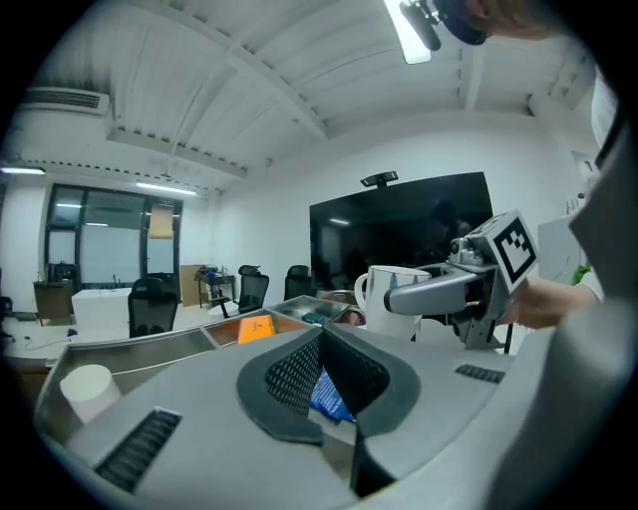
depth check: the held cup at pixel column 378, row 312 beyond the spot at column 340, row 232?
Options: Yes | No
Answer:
No
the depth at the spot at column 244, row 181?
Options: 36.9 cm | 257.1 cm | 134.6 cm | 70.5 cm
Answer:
257.1 cm
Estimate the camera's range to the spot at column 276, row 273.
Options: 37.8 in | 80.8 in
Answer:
80.8 in
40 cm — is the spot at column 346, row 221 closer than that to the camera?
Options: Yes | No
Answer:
No
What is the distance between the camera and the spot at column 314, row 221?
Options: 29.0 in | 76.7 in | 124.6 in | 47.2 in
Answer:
47.2 in
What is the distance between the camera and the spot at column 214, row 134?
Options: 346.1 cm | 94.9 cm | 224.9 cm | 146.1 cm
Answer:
146.1 cm
